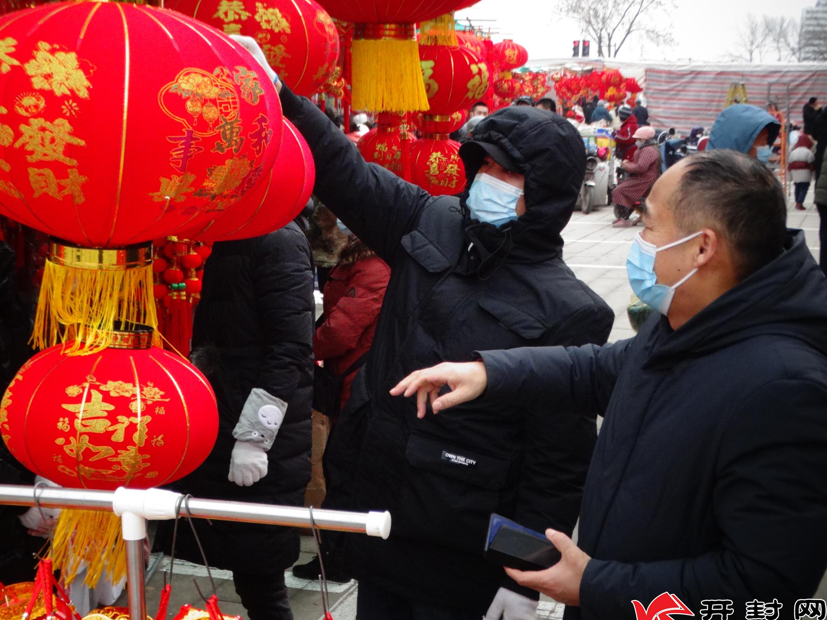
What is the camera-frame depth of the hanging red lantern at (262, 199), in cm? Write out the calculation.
Edges: (290, 123), (181, 238)
Real size across the line of sight ≈ 33.4 cm
Apparent size = √((290 - 181)² + (238 - 123)²) = 158 px
Focal length ≈ 870 px
Depth = focal length · real size / apparent size = 870 · 33.4 / 158 = 183.9 cm
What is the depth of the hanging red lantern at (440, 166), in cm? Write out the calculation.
Edges: (408, 166), (464, 166)
Real size across the line of sight ≈ 29.0 cm
Apparent size = 464 - 408 = 56 px
Depth = focal length · real size / apparent size = 870 · 29.0 / 56 = 450.5 cm
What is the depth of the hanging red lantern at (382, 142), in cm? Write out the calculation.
Edges: (405, 114), (406, 180)
Real size across the line of sight ≈ 31.1 cm
Apparent size = √((406 - 405)² + (180 - 114)²) = 66 px
Depth = focal length · real size / apparent size = 870 · 31.1 / 66 = 410.0 cm
